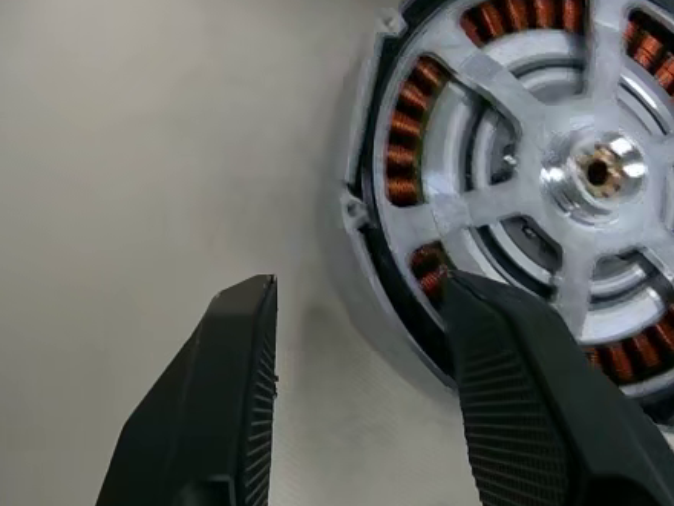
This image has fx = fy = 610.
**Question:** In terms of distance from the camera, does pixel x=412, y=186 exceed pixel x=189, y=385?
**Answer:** yes

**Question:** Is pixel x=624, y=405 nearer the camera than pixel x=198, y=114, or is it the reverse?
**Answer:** It looks like pixel x=624, y=405 is nearer.

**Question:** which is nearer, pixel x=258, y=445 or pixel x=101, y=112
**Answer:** Pixel x=258, y=445 is the nearer one.

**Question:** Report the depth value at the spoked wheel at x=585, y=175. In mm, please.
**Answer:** The depth is 108 mm.

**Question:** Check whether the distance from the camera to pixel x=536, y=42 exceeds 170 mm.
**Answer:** no

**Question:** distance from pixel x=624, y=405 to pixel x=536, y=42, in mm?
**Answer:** It comes to 71 mm.

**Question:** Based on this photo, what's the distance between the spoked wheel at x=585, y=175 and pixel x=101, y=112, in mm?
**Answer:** About 91 mm apart.

